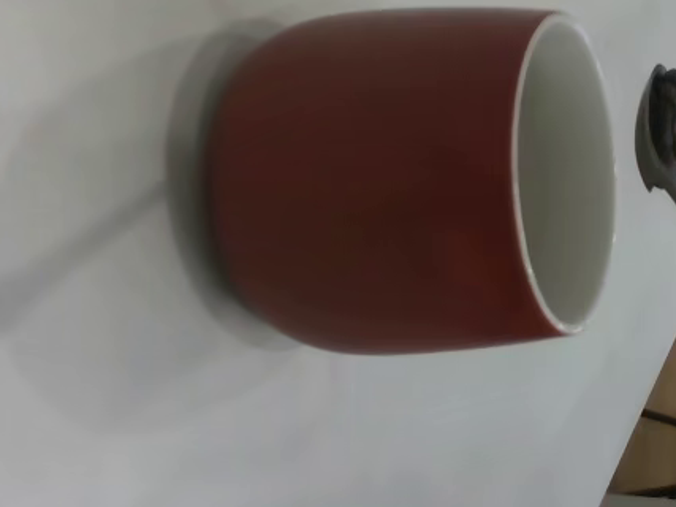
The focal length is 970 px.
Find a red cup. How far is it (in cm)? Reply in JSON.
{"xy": [385, 178], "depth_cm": 22.0}
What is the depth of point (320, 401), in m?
0.303
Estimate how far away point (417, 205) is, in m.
0.218
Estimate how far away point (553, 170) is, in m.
0.285
